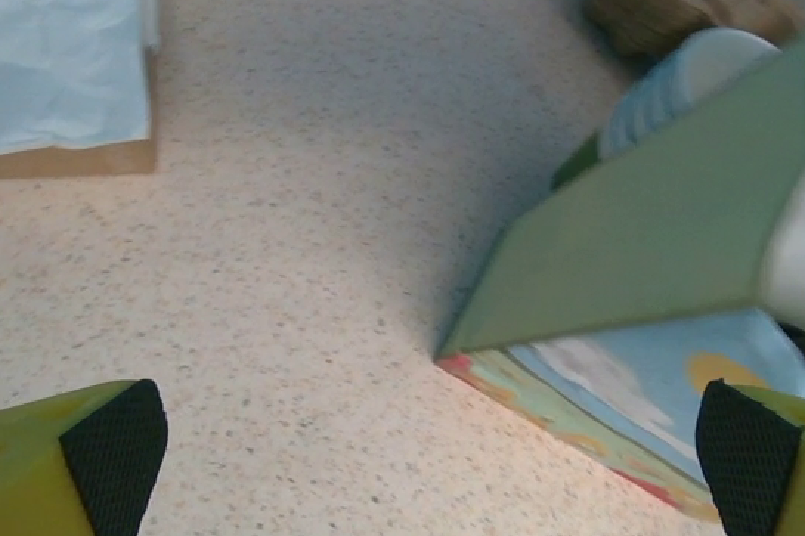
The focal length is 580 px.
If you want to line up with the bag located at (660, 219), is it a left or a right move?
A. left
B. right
B
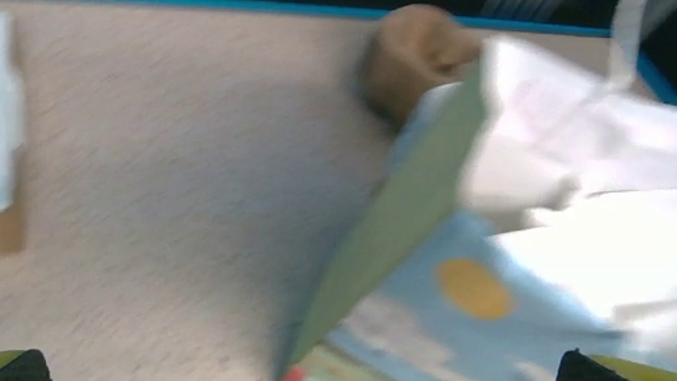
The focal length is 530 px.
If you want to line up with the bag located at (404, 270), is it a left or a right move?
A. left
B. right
B
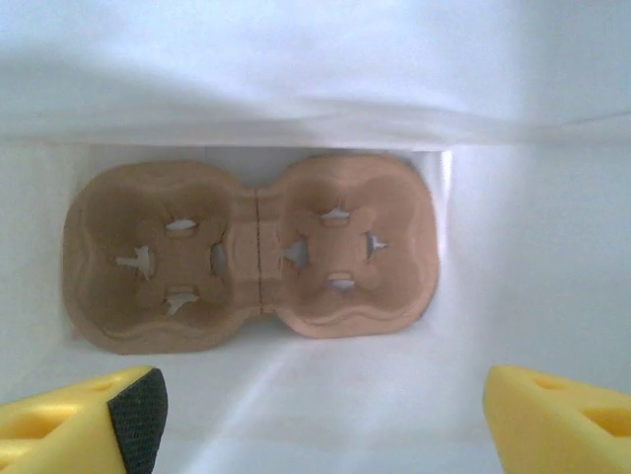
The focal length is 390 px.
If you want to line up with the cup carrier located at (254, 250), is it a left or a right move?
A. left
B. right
A
